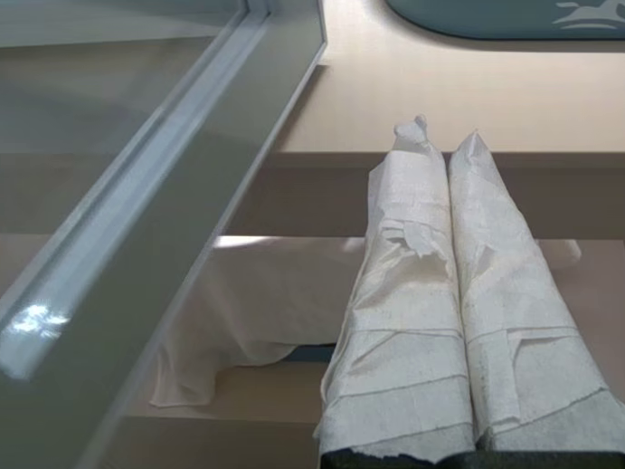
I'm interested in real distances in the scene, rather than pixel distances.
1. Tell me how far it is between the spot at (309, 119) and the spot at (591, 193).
About 205 mm.
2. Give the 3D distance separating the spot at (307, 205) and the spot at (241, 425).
About 487 mm.
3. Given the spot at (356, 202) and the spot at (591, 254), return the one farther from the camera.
The spot at (591, 254).
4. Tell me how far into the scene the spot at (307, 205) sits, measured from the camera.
About 441 mm.
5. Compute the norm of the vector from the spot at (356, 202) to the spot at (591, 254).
About 608 mm.
